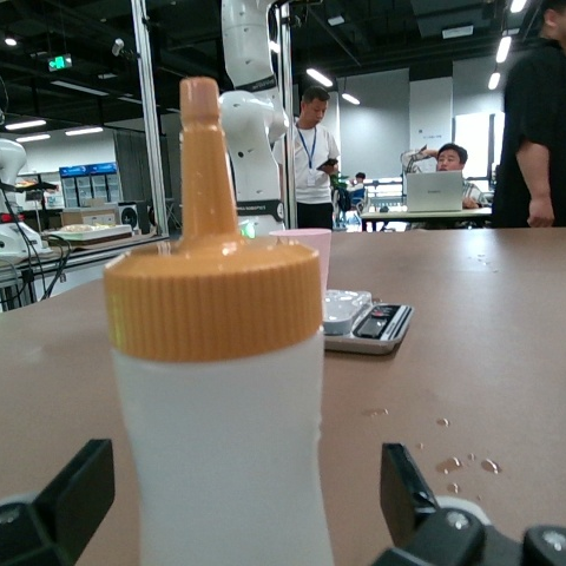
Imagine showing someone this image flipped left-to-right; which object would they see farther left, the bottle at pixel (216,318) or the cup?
the cup
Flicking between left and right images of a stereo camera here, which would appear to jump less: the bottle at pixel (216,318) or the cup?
the cup
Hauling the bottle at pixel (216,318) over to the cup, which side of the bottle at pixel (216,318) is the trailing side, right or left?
left
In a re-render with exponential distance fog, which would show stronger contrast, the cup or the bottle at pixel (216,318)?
the bottle
